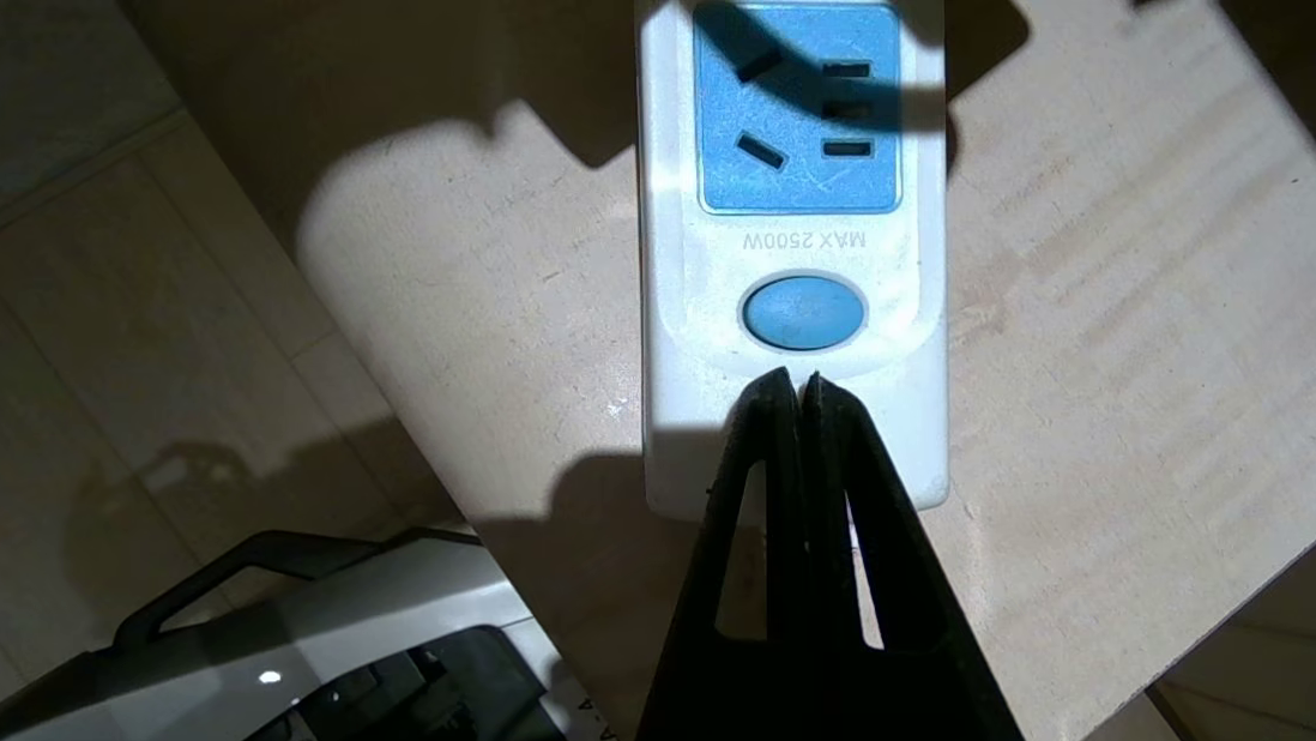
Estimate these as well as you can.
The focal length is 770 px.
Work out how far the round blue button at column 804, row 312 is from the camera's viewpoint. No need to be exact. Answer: about 5 inches
